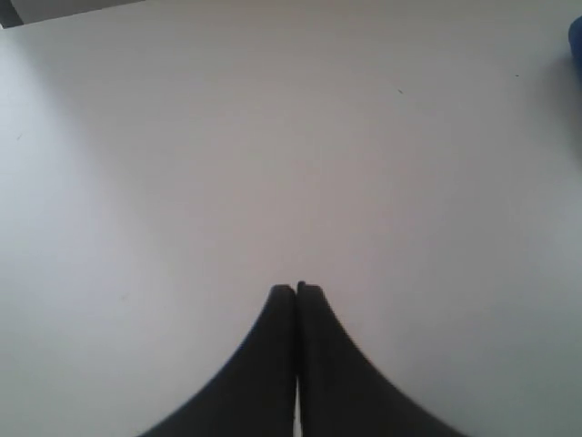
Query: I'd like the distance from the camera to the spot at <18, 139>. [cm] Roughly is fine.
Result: 44 centimeters, roughly.
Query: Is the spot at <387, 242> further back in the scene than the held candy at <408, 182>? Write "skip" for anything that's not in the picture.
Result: skip
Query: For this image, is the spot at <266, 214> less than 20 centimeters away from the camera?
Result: No.
